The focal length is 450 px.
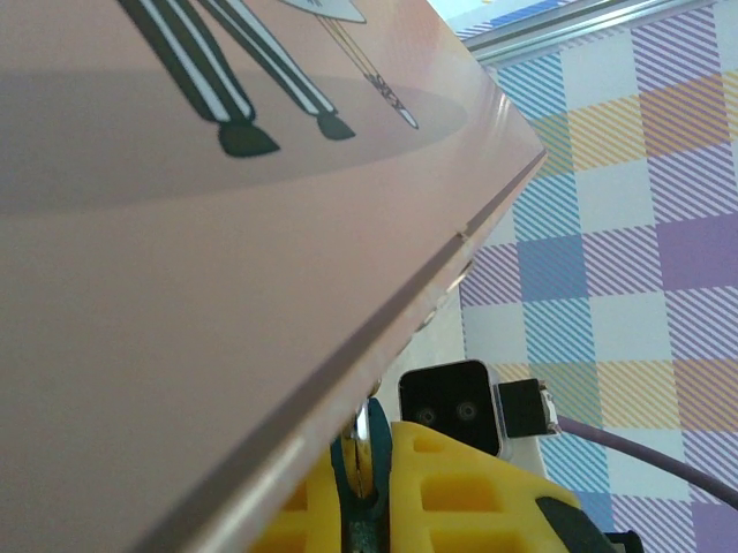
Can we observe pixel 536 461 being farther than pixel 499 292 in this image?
No

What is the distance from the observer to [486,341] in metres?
0.680

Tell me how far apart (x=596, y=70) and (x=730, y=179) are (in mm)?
222

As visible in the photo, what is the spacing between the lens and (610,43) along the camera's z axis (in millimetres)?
616

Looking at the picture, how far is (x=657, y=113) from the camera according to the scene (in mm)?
588

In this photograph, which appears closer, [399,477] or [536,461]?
[399,477]

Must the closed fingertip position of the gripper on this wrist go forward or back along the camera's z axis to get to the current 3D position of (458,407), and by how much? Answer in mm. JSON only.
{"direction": "forward", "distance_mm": 96}

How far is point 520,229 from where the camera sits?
0.664 meters

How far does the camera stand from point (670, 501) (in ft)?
1.861

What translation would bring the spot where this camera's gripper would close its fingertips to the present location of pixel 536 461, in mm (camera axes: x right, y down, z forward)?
(67, 36, 83)

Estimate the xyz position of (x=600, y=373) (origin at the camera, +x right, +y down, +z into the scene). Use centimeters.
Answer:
(32.2, 13.0, 60.9)

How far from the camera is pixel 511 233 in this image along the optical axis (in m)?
0.669

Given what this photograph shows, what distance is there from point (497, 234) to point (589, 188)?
5.45 inches

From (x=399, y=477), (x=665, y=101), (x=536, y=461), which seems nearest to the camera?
(x=399, y=477)

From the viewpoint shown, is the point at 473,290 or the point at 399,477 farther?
the point at 473,290

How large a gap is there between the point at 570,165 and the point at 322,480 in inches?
26.36

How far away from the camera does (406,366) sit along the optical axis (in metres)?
0.442

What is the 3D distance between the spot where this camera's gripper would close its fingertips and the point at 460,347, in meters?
0.540

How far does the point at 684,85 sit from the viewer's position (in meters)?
0.576

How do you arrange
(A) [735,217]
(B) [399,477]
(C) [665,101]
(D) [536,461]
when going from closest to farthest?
1. (B) [399,477]
2. (D) [536,461]
3. (A) [735,217]
4. (C) [665,101]

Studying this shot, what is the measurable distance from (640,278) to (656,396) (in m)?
0.154

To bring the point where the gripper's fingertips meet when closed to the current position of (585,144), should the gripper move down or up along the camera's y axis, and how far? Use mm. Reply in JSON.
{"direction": "up", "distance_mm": 222}

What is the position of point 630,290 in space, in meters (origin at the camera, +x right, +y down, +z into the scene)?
(0.355, 0.017, 0.596)

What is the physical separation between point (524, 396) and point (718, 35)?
2.095 ft

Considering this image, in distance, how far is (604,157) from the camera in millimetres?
615

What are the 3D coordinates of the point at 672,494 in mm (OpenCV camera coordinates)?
(392, 274, 566)

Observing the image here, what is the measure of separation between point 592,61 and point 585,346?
15.62 inches
